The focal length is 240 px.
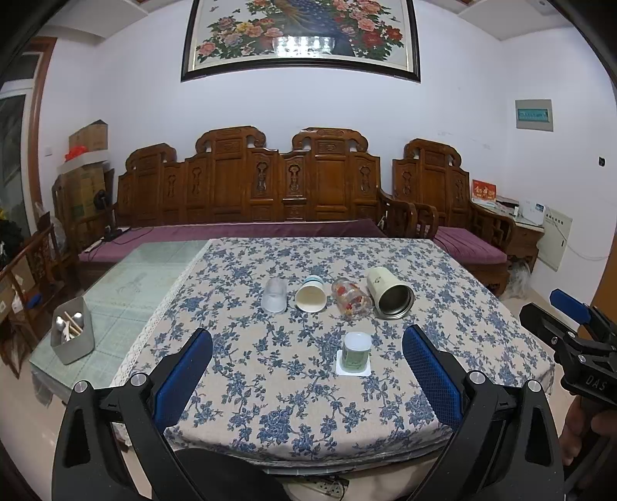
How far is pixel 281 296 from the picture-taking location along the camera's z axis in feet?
1.764

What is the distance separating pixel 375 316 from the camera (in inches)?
21.01

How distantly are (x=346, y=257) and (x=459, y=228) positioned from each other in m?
1.309

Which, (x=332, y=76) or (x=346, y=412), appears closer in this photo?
(x=346, y=412)

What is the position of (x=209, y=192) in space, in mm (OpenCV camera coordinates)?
(-708, -499, 1554)

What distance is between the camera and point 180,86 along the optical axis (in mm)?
1260

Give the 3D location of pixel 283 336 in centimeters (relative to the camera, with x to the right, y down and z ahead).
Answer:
(-5.1, 15.5, 47.5)

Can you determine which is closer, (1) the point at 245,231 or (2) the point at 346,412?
(2) the point at 346,412

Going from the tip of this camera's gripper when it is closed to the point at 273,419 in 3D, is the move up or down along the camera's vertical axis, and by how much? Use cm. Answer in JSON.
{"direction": "down", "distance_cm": 20.5}

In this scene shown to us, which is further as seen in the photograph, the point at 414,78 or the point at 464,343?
the point at 414,78

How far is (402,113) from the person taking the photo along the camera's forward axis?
1416 millimetres

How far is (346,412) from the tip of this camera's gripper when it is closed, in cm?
27.9

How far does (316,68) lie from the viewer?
4.194 feet

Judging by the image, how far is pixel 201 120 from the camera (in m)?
1.406

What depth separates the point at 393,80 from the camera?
130.6cm

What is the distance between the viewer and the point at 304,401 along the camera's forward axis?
335mm

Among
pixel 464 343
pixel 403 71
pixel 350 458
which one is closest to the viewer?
pixel 350 458

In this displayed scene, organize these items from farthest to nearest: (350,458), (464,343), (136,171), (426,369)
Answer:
1. (136,171)
2. (464,343)
3. (350,458)
4. (426,369)

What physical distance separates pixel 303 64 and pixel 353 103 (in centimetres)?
47.9

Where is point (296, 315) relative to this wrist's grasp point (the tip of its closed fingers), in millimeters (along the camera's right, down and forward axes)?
(-26, 88, 409)

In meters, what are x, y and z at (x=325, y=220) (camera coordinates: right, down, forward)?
(0.120, -0.290, 1.618)

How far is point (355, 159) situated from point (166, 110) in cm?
153.5

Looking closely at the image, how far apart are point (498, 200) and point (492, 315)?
1692 mm

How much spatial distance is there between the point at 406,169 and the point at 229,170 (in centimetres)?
128.4

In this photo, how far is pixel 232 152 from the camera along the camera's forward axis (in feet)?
4.885

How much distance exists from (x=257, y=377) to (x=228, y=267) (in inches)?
17.03

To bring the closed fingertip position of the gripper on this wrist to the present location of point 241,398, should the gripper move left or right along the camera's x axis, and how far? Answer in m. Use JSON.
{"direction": "left", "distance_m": 0.109}
